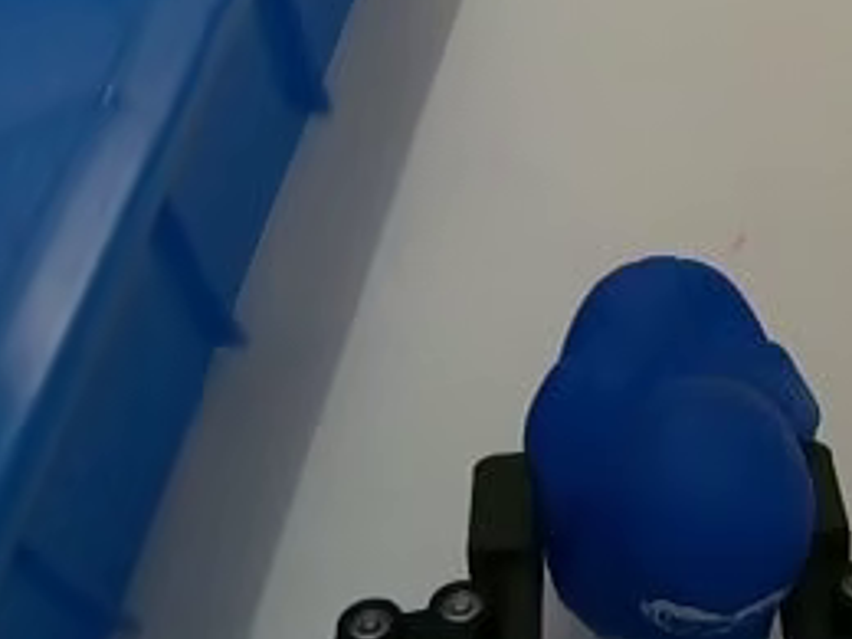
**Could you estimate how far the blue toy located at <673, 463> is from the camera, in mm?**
148

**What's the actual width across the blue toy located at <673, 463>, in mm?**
37

